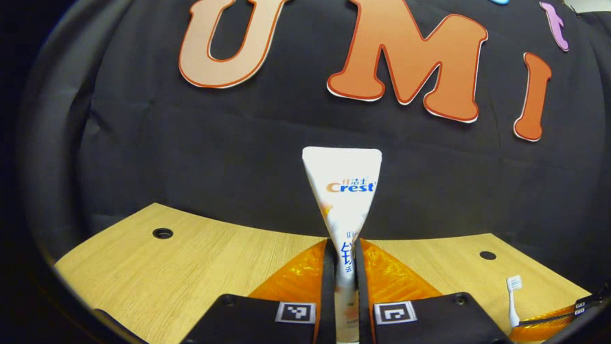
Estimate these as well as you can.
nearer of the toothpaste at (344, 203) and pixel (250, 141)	the toothpaste at (344, 203)
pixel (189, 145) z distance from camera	20.9 in
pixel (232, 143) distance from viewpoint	20.3 in
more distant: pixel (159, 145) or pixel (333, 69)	pixel (159, 145)
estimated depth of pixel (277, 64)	17.8 in
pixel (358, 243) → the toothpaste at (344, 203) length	1.5 in
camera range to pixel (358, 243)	5.4 in
